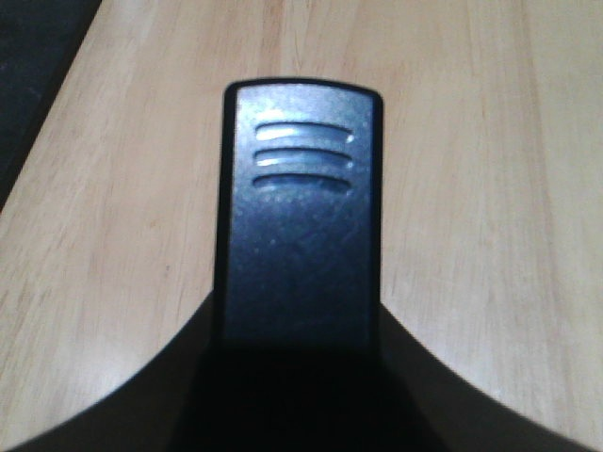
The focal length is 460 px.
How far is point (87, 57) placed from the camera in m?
0.242

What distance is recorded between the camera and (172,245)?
18.5 centimetres

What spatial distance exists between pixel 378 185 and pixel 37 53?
7.97 inches

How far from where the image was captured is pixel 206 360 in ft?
0.270

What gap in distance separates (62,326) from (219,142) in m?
0.097

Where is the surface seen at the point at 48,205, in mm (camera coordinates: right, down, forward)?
(-105, 0, 202)

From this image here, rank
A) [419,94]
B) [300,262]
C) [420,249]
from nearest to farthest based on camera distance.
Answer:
1. [300,262]
2. [420,249]
3. [419,94]

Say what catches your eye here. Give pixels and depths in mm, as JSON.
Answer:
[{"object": "stapler", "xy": [300, 216], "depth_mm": 80}]

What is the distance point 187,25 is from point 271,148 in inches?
7.50

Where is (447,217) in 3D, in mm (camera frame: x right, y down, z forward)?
(58, 4, 175)

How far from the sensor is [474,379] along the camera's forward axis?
5.87 inches

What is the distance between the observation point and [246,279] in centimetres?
7.7

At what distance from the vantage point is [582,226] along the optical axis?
16.7 cm

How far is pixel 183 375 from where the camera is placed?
7.4 centimetres

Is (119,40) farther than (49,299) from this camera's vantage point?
Yes

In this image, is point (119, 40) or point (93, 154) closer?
point (93, 154)

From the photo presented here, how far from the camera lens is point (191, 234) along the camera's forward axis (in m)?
0.186

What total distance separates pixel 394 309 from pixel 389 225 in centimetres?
3.2
